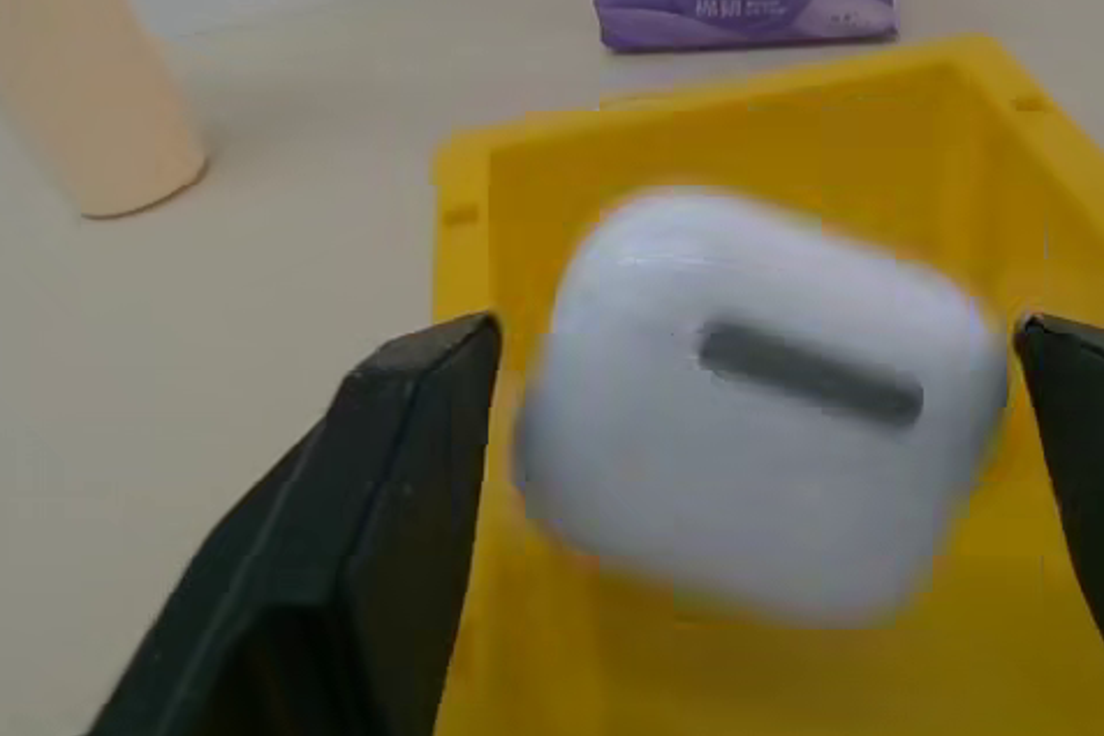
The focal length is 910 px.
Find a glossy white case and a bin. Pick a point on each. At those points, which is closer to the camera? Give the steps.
Glossy white case: pixel (760, 401), depth ≈ 9.6 cm
Bin: pixel (1091, 239), depth ≈ 14.1 cm
Depths: 9.6 < 14.1
Answer: glossy white case
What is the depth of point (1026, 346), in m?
0.102
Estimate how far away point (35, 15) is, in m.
0.281
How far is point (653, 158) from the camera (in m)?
0.187
